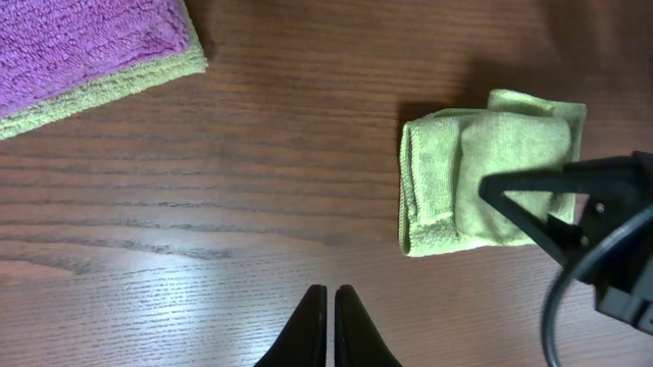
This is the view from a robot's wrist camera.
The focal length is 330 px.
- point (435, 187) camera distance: 24.9 centimeters
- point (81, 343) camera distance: 21.4 centimeters
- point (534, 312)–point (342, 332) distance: 32.7 centimeters
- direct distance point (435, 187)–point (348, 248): 8.0 centimeters
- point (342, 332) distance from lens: 6.7 centimeters
